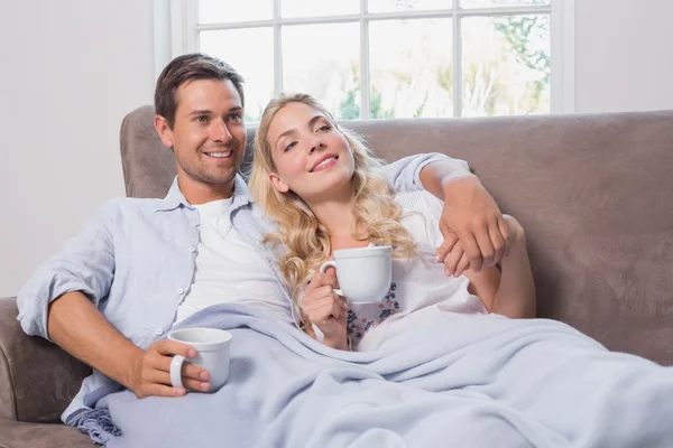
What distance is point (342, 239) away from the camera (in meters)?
1.75

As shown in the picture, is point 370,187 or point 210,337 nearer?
point 210,337

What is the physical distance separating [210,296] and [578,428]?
2.90ft

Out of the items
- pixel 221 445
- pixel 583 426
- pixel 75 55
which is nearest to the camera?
pixel 583 426

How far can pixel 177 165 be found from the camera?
1909 millimetres

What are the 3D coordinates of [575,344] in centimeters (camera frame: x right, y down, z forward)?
(37, 19, 121)

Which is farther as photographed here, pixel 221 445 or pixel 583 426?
pixel 221 445

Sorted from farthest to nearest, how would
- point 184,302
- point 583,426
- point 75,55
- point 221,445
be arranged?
point 75,55
point 184,302
point 221,445
point 583,426

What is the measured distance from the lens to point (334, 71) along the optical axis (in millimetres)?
2943

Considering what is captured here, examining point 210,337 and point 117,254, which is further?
point 117,254

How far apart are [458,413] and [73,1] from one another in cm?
246

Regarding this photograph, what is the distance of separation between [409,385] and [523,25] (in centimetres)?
191

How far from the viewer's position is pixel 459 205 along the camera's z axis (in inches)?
56.4

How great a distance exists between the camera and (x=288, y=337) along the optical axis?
1414mm

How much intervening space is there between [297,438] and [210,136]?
35.3 inches

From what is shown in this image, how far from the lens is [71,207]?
2.89 metres

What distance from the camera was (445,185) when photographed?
1533 mm

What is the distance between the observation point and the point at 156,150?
6.43 ft

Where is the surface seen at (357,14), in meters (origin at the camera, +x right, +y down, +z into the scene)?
(0.08, -0.79, 2.90)

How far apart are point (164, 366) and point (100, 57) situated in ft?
6.24

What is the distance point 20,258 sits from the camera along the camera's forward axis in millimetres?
2941

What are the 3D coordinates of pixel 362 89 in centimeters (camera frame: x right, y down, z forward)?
(10, -50, 288)

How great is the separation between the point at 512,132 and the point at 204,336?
98cm
